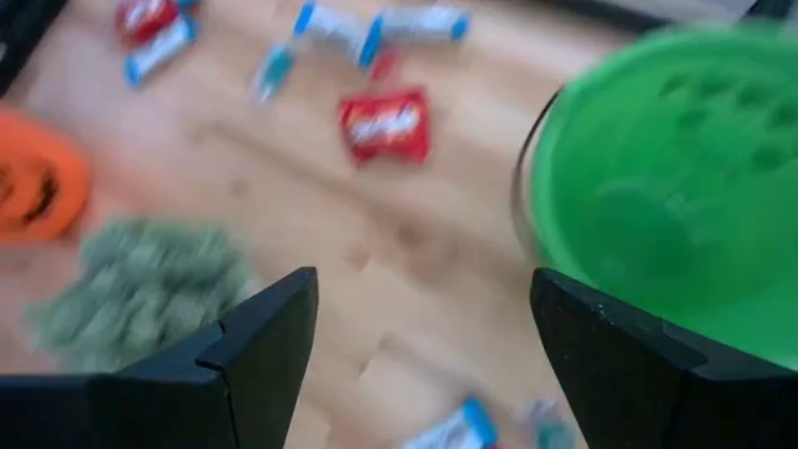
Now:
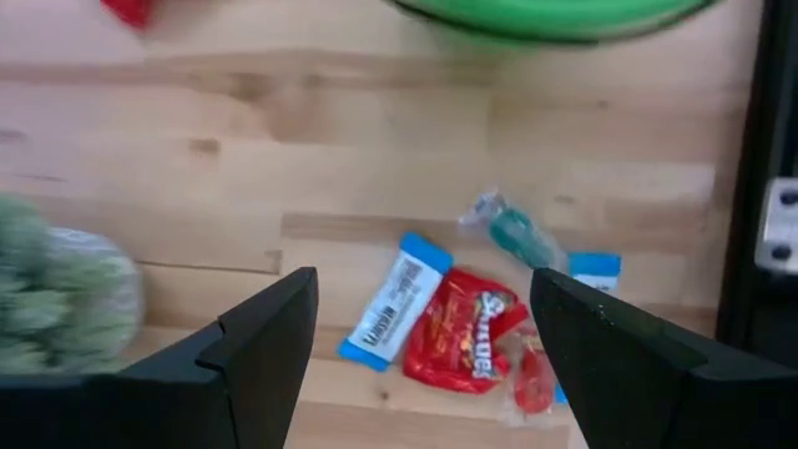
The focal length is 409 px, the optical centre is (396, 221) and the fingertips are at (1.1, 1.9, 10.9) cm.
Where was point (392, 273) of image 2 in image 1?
[443, 427]
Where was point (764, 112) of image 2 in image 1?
out of view
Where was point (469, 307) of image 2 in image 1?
out of view
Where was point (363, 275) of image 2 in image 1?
[420, 411]
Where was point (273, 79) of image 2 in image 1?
[424, 237]
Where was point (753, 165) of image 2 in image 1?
out of view
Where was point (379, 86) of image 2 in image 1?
[487, 273]
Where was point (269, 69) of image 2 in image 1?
[428, 228]
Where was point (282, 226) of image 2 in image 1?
[380, 343]
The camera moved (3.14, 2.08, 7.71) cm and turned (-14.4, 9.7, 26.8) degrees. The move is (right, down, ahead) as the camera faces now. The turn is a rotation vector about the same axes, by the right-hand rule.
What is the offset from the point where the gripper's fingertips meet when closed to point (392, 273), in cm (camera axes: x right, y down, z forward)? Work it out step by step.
Same point in image 1: (443, 427)
Lens distortion: small
Without the rotation = (443, 427) rotated by (14.4, -9.7, -26.8) degrees = (432, 288)
Parallax in x = 432 − 392 = 40 px
Pixels from centre = 432 − 396 = 36 px
Depth = (focal length × move right − pixels from centre × move ahead) ÷ parallax = (409 × 3.14 − 36 × 7.71) ÷ 40 = (1284.26 − 277.56) ÷ 40 = 1006.7 ÷ 40 = 25.2 cm
Right of the camera = (x − centre x) × depth ÷ focal length = (392 − 396) × 25.2 ÷ 409 = -0.2 cm
Down from the camera = (y − centre y) × depth ÷ focal length = (273 − 221) × 25.2 ÷ 409 = 3.2 cm
Offset = (right, down, depth) − fingertips = (-0.2, 3.2, 25.2) − (1.1, 1.9, 10.9) = (-1.3, 1.3, 14.3) cm
Between the fingers? no
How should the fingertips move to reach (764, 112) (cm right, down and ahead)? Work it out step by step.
Same point in image 1: out of view, so can't triangulate
Depth by eye ≈ 22.3 cm
Right of the camera ≈ 20.4 cm
Down from the camera ≈ -6.0 cm
Offset = (right, down, depth) − fingertips = (20.4, -6.0, 22.3) − (1.1, 1.9, 10.9) = (19.3, -7.9, 11.4) cm
Between the fingers? no
